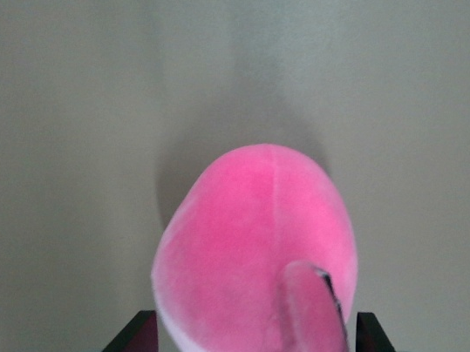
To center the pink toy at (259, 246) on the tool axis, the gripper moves 1 mm to the left and 37 mm up.
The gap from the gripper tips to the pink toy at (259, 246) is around 48 mm.
